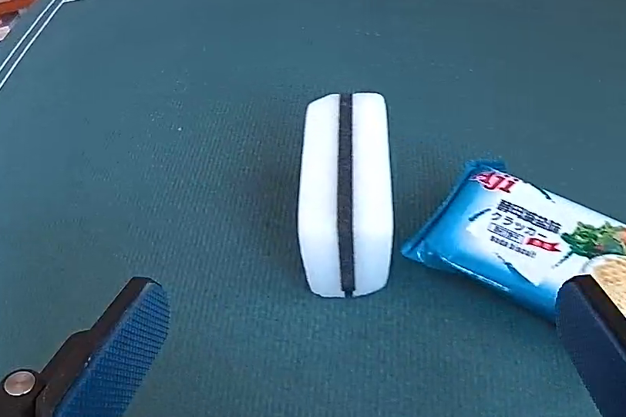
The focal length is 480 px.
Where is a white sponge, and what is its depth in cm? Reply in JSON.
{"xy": [346, 166], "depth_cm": 14.8}
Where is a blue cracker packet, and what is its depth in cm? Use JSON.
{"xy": [505, 232], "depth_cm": 15.7}
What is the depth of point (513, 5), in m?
0.296
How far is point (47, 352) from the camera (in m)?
0.144
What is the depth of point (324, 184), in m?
0.144
